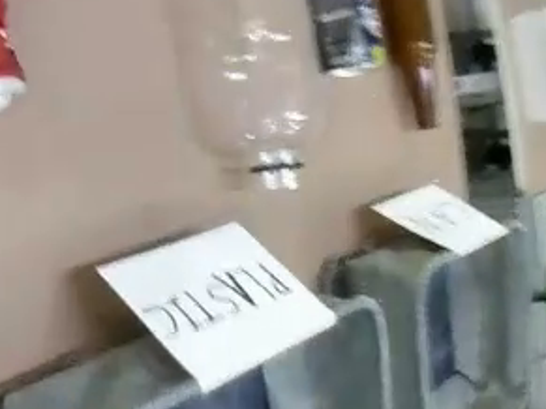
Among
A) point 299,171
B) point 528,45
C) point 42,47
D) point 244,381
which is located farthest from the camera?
point 528,45

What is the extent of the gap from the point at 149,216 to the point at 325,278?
209mm

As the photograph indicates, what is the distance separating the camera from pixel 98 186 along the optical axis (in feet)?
1.402

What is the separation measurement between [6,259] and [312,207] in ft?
0.999

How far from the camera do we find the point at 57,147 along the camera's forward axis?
40.5cm

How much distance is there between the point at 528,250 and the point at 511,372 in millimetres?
1000

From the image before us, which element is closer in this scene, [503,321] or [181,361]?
[181,361]

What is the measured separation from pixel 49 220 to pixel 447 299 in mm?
537

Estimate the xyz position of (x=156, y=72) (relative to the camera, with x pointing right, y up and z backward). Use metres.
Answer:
(-0.081, 0.096, -0.476)

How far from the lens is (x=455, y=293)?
799mm

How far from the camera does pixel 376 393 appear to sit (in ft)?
1.641

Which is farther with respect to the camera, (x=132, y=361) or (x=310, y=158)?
(x=310, y=158)

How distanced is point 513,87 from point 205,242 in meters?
1.384

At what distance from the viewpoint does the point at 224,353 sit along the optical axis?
14.50 inches

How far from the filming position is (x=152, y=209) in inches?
18.17

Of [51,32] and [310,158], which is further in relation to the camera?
[310,158]

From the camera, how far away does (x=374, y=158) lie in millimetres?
700

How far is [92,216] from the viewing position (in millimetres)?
421

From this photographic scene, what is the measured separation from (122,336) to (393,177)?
0.393 meters

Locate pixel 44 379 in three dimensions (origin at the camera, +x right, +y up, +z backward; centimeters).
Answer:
(-13.7, -10.3, -38.1)

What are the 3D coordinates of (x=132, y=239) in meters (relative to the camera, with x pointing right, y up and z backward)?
(-0.093, -0.022, -0.445)

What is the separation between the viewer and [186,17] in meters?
0.505

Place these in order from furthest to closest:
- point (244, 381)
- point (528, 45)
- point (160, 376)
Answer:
point (528, 45), point (244, 381), point (160, 376)
